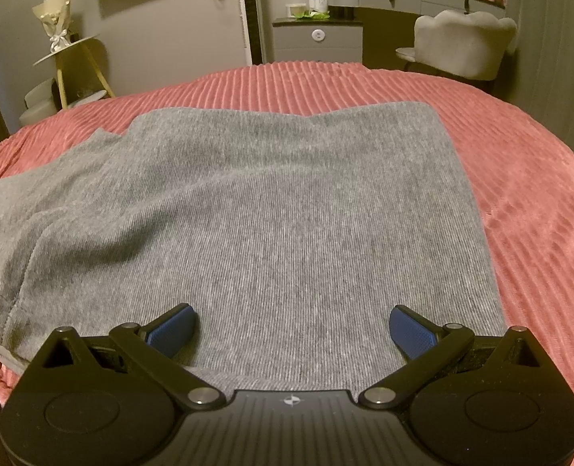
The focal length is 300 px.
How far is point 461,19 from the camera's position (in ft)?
2.815

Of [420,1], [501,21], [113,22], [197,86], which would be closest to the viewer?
[197,86]

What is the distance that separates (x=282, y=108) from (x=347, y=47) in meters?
1.151

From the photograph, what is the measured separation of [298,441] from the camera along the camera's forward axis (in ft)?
0.144

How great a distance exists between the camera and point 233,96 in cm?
47.1

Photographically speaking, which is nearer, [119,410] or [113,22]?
[119,410]

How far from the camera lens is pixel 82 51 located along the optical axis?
56.22 inches

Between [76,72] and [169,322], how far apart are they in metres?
2.364

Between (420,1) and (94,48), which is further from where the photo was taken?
(94,48)

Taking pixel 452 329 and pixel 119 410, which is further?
pixel 452 329

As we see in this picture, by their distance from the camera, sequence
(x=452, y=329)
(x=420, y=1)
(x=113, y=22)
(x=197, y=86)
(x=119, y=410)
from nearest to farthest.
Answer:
(x=119, y=410)
(x=452, y=329)
(x=197, y=86)
(x=420, y=1)
(x=113, y=22)

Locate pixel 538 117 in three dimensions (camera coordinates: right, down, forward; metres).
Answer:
(1.094, -0.512, 0.912)

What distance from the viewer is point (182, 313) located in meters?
0.122

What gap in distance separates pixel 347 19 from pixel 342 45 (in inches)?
5.89

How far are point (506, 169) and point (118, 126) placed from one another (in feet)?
1.944

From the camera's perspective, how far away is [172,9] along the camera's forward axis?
1446 mm

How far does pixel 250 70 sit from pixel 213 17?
1.439 m

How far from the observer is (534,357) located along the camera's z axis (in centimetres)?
5.8

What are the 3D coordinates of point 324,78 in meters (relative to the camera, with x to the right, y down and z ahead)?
(0.067, -0.285, 0.505)

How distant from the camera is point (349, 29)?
1.197m

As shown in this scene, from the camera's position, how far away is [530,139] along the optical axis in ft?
1.184

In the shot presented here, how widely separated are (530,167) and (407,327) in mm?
353

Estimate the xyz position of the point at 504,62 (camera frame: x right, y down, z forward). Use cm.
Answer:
(109.2, -87.5, 106.2)
